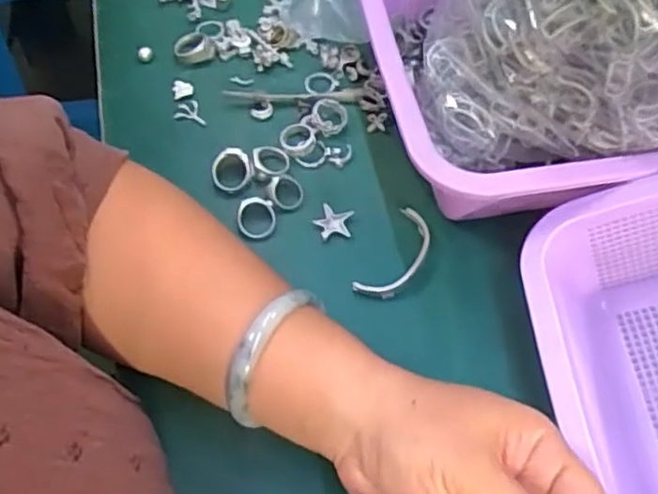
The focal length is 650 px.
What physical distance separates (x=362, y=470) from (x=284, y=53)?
306 mm

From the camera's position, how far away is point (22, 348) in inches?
9.10

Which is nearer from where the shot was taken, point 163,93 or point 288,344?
point 288,344

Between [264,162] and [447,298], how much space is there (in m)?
0.141

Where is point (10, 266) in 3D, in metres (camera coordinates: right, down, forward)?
(-0.127, 0.008, 0.258)

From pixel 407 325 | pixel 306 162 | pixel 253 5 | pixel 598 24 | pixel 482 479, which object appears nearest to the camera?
pixel 482 479

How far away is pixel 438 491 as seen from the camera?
0.234 m

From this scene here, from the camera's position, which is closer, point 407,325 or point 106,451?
point 106,451

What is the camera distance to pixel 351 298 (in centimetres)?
37.3

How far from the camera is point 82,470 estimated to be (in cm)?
23.3

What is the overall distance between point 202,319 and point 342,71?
0.235 metres

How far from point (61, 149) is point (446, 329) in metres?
0.225

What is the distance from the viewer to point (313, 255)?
38.6 cm

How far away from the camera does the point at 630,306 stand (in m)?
0.366

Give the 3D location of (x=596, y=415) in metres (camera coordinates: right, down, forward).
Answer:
(0.138, 0.087, 0.333)

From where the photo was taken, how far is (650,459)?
32.9 cm

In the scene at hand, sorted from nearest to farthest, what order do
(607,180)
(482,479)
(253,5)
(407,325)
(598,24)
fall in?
1. (482,479)
2. (598,24)
3. (607,180)
4. (407,325)
5. (253,5)

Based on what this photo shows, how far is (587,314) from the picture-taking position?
36.0 centimetres

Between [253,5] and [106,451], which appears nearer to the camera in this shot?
[106,451]

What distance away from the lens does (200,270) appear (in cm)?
29.8

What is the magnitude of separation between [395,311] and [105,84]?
255mm

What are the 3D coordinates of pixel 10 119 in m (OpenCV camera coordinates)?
(-0.138, -0.055, 0.280)

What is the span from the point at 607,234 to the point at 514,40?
0.114 metres
